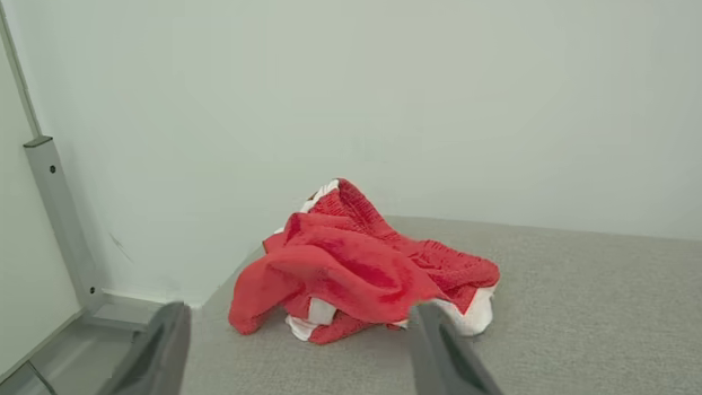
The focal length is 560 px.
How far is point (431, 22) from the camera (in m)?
0.595
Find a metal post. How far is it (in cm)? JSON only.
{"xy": [54, 210], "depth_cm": 84.5}
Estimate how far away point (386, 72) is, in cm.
63.5
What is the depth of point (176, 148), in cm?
78.7
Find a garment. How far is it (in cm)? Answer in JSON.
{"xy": [361, 269], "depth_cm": 33.9}
